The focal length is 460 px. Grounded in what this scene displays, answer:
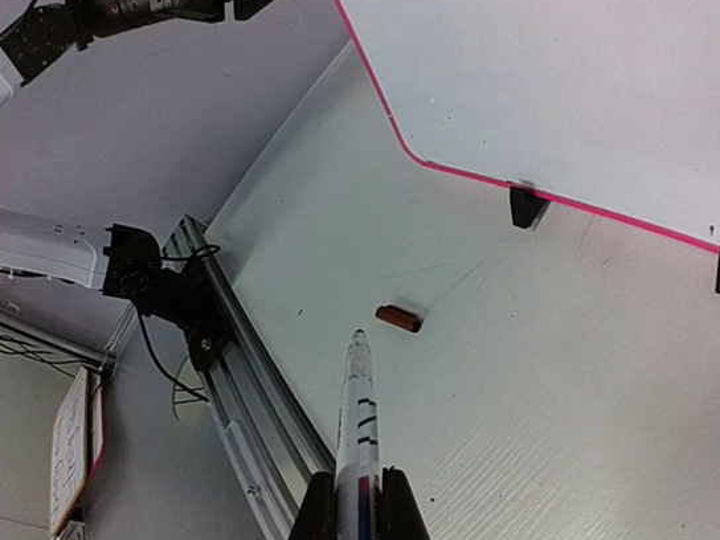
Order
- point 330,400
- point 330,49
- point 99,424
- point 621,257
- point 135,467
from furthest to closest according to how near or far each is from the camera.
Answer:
1. point 330,49
2. point 99,424
3. point 135,467
4. point 330,400
5. point 621,257

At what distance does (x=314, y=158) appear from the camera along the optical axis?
57.3 cm

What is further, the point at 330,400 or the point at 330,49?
the point at 330,49

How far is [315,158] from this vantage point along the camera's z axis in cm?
57.3

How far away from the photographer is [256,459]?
40.4cm

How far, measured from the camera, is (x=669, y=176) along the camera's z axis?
0.206m

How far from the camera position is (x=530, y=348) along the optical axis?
29.3 cm

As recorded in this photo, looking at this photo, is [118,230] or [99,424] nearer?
[118,230]

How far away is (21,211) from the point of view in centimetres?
55.5

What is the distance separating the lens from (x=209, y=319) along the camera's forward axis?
54.5 centimetres

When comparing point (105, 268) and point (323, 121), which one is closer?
point (105, 268)

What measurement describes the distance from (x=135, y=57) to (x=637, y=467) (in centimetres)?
72.8

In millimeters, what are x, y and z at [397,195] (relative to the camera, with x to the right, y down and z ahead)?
(37, -73, 442)

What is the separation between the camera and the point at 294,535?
0.069m

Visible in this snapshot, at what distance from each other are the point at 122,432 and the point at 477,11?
0.723 meters

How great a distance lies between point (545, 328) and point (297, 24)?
0.612 m

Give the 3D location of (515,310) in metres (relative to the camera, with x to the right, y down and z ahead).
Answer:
(0.111, 0.029, 0.313)

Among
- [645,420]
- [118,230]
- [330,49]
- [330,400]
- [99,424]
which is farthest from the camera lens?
[330,49]

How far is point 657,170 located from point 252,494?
1.341 feet

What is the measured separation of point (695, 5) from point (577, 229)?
0.191 m

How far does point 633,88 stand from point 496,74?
9.3 centimetres

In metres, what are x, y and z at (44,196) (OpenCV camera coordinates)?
(-0.475, -0.108, 0.567)

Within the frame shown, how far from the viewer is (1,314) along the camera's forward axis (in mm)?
592
